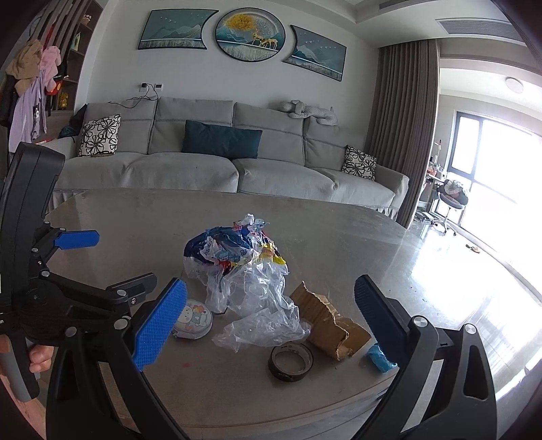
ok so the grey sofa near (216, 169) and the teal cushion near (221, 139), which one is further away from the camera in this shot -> The teal cushion.
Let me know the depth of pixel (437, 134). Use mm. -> 2658mm.
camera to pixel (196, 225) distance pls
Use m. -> 0.461m.
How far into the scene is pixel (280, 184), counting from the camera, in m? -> 1.361m.
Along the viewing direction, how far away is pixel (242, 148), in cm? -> 159.0cm.
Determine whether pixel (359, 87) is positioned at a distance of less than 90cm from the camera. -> No.
